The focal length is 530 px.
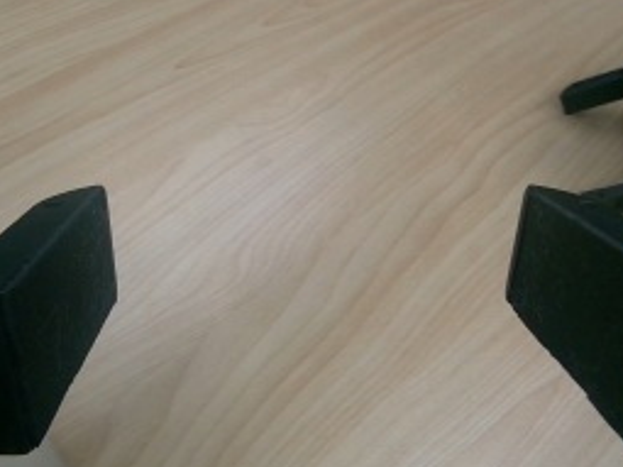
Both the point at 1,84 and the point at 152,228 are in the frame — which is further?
the point at 1,84

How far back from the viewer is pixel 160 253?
290mm

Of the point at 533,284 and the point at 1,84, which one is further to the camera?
the point at 1,84

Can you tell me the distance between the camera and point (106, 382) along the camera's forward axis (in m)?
0.254

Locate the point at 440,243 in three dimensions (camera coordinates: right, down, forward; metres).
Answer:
(0.077, 0.006, 0.324)

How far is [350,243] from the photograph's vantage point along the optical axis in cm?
31.3

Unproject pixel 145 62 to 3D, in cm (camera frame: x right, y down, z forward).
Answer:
(-11.3, -11.6, 35.0)

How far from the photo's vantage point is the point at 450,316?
0.303 m

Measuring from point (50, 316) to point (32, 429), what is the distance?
1.6cm

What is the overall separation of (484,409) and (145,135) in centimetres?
24.9

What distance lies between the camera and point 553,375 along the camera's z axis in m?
0.298

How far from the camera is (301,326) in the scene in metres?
0.285

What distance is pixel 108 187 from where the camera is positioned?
0.992ft

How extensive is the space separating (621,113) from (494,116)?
10.4 cm

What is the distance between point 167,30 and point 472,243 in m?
0.252

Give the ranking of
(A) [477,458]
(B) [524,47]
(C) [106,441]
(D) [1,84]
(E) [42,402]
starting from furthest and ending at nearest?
(B) [524,47], (D) [1,84], (A) [477,458], (C) [106,441], (E) [42,402]

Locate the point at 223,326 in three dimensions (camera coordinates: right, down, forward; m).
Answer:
(-0.047, 0.049, 0.277)

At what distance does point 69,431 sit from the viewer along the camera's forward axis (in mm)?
241

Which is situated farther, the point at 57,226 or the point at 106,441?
the point at 106,441

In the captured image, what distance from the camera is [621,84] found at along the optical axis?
36.1 centimetres

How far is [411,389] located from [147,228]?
16.8cm

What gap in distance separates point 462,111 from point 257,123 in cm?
14.6

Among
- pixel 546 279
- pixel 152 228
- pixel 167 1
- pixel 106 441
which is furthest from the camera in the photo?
pixel 167 1
